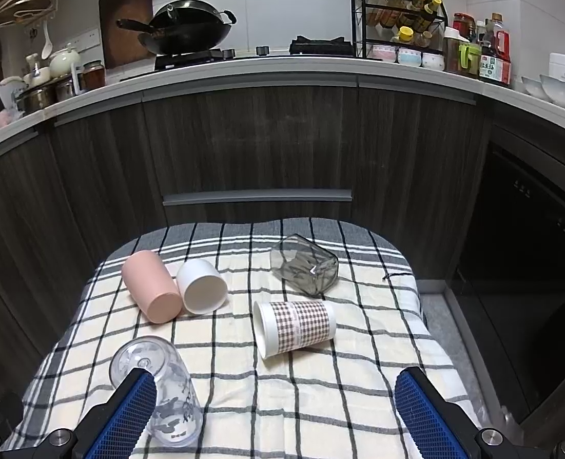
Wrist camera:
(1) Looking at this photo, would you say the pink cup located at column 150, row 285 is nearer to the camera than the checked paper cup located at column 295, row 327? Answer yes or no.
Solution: No
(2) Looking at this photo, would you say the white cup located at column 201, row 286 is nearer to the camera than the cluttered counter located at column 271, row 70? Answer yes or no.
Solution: Yes
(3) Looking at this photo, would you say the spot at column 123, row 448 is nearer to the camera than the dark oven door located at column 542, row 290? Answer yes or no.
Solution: Yes
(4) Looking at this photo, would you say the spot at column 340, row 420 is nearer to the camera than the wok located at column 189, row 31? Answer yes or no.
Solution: Yes
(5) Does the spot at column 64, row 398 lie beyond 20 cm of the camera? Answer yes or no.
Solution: Yes
